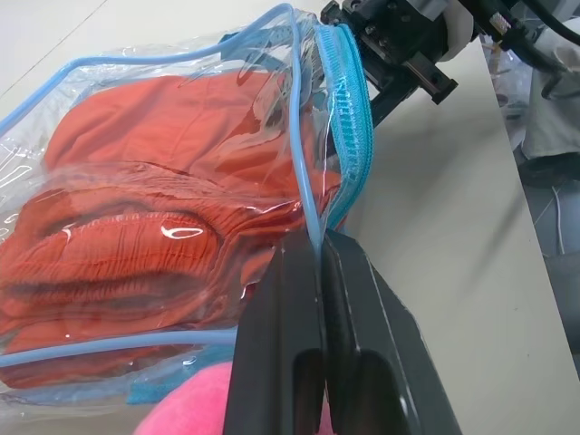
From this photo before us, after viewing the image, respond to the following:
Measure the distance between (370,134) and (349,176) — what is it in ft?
0.060

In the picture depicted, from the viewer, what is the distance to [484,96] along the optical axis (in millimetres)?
282

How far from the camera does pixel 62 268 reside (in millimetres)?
122

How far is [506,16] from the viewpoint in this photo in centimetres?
17.4

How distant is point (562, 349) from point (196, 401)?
0.180m

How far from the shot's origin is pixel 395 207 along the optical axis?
21.9cm

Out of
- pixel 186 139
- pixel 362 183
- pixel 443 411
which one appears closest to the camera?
pixel 443 411

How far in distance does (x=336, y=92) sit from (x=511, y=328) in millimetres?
147

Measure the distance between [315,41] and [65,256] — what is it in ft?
0.394

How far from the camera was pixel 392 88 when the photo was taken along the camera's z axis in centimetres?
20.1

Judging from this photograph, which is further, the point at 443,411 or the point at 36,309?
the point at 36,309

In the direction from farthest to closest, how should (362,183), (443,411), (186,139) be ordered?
1. (186,139)
2. (362,183)
3. (443,411)

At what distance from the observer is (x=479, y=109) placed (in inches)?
10.75

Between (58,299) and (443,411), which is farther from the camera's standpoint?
(58,299)

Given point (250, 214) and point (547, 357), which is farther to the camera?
point (547, 357)

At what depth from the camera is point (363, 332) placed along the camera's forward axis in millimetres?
60

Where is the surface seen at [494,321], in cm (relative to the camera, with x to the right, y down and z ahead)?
(10.2, 5.2, 17.7)

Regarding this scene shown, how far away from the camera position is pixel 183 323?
0.373 feet

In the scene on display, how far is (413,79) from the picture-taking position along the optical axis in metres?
0.195

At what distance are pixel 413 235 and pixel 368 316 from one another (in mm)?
157

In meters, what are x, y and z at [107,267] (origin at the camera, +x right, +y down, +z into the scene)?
(-0.061, 0.017, 0.120)

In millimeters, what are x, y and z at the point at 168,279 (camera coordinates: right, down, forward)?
(-40, 20, 117)
